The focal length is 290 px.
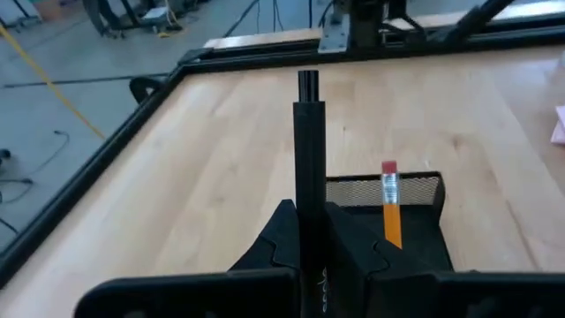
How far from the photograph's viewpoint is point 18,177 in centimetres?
198.5

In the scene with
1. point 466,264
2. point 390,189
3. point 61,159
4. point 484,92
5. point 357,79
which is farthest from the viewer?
point 61,159

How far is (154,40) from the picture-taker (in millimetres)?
3581

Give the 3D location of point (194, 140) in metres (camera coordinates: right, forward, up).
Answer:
(-0.134, 0.423, 0.033)

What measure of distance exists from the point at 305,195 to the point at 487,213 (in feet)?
0.805

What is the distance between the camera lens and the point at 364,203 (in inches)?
10.83

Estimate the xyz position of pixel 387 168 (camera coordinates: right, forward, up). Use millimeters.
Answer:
(50, 139, -3)

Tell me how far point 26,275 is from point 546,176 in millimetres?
540

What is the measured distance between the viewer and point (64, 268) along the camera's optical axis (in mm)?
299

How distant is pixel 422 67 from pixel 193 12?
4.496 metres

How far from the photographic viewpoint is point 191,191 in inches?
13.70

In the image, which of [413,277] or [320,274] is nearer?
[413,277]

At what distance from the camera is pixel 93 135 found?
220.7cm

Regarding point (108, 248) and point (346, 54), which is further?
point (346, 54)

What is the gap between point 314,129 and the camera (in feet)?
0.291

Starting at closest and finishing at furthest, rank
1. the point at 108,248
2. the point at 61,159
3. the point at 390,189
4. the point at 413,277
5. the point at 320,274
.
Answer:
the point at 413,277, the point at 320,274, the point at 390,189, the point at 108,248, the point at 61,159

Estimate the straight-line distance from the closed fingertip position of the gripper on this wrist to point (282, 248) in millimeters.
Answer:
42

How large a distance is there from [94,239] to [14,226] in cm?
190.7

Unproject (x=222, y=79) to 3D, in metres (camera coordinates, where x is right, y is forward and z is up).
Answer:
(-0.119, 0.549, 0.159)

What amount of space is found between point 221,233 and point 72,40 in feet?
17.558

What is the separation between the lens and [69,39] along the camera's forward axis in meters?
4.297

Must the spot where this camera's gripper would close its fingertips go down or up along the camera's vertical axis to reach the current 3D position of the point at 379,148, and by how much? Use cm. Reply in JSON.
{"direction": "up", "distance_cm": 3.5}

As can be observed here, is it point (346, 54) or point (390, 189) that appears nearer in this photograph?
point (390, 189)

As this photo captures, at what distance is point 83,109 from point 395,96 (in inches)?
116.24

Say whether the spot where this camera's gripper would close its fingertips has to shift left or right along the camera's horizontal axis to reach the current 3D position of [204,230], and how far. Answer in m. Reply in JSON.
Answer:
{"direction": "left", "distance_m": 0.095}

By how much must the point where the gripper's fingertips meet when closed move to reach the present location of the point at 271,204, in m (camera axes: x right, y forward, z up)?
(-0.025, 0.201, -0.027)

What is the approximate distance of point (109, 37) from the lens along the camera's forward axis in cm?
404.6
